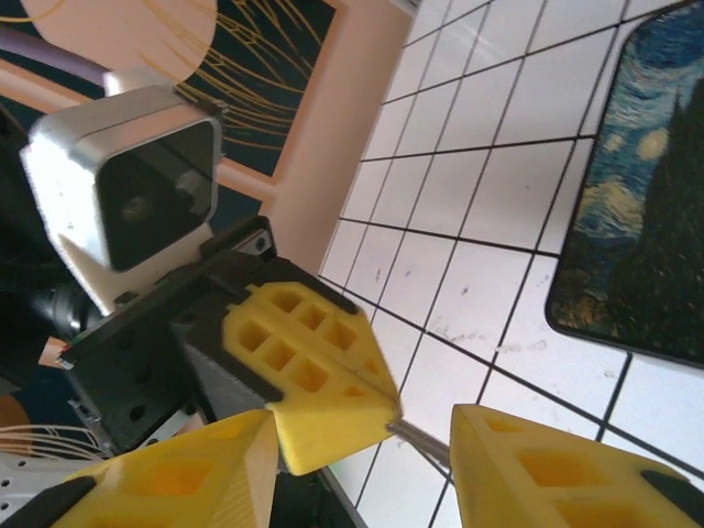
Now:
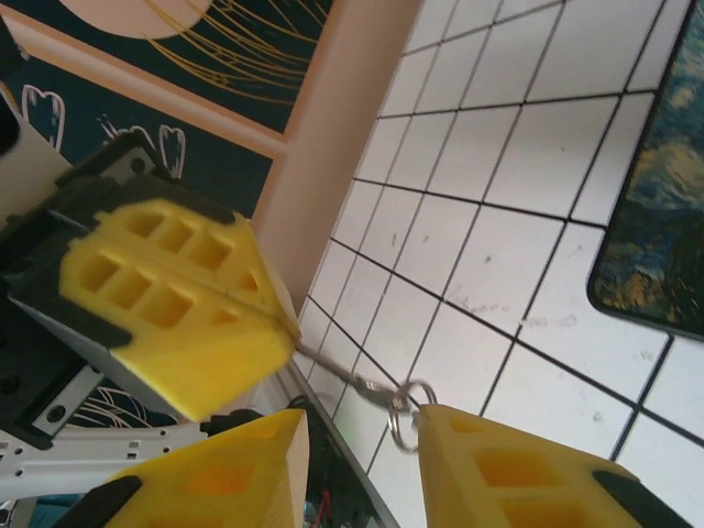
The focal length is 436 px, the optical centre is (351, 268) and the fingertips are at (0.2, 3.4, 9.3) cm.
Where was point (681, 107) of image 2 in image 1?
[614, 150]
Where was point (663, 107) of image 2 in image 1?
[600, 150]
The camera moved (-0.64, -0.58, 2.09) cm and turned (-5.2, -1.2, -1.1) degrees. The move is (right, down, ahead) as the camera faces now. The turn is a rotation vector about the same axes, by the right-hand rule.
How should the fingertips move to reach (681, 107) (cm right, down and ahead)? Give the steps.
Match in image 1: (614, 150)
Lens distortion: small
Without the rotation = (614, 150) rotated by (5.2, 1.2, 1.1) degrees = (637, 110)
Shift in x = 637 - 681 = -44 px
Pixels from centre = 637 - 351 = 286 px
Depth = (focal length · move right - pixels from centre · move ahead) / shift = (436 · (-0.64) - 286 · 2.09) / (-44) = (-279.04 - 597.74) / (-44) = -876.78 / (-44) = 19.9 cm
Right of the camera ≈ 15.3 cm
Down from the camera ≈ -7.5 cm
Offset = (right, down, depth) - fingertips = (15.3, -7.5, 19.9) - (0.2, 3.4, 9.3) = (15.1, -10.9, 10.6) cm
Would the fingertips close on that exact spot? no
